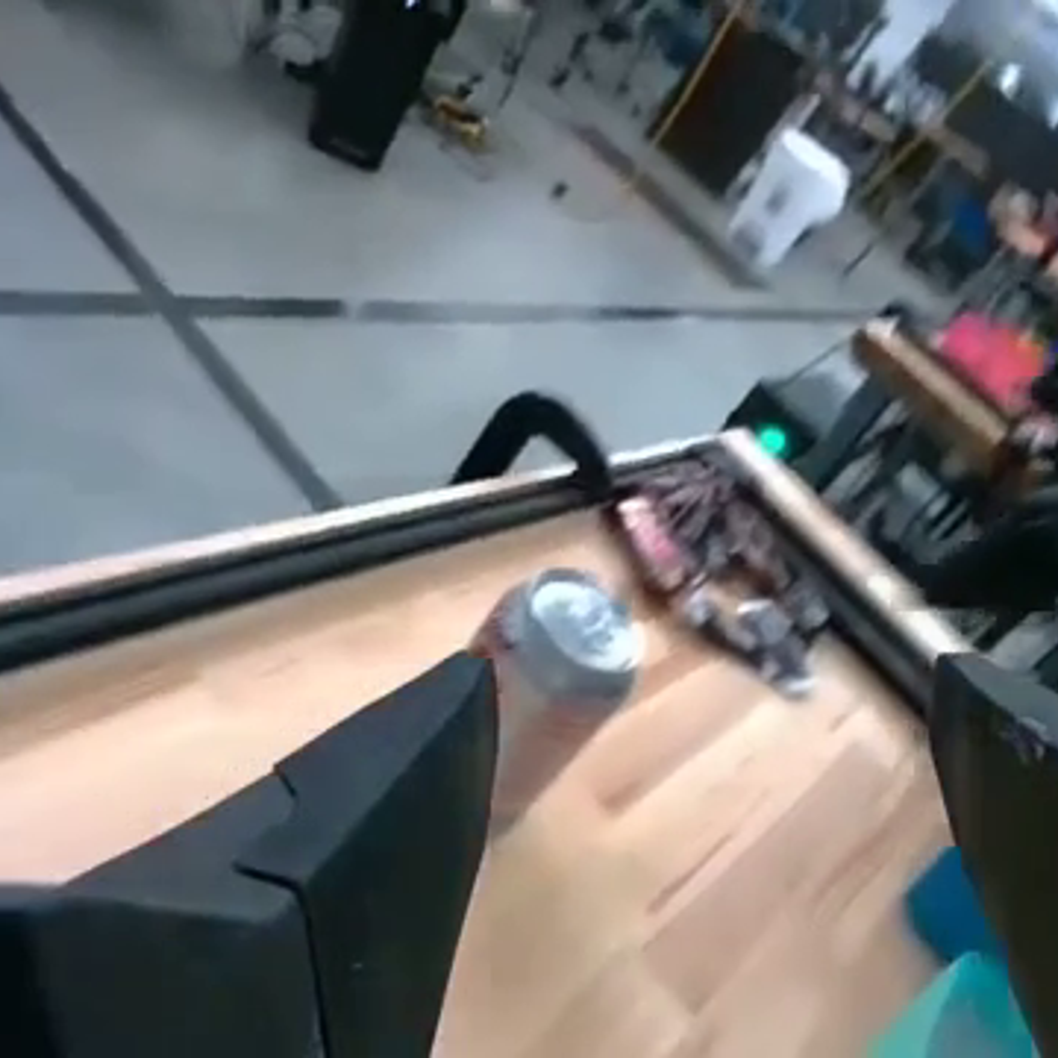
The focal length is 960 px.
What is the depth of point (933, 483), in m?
3.111
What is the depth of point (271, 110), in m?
3.201
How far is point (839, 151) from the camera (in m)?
5.597
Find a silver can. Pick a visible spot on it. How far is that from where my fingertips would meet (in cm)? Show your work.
Where the fingertips would meet: pixel (726, 703), depth ≈ 11.0 cm
Silver can: pixel (562, 645), depth ≈ 36.3 cm
Ahead = object depth - fingertip depth = 36.3 - 11.0 = 25.3 cm
Right of the fingertips ≈ -3.9 cm
Down from the fingertips ≈ 2.2 cm
Distance = sqrt(ahead^2 + right^2 + down^2) = sqrt(25.3^2 + (-3.9)^2 + 2.2^2) = 25.7 cm
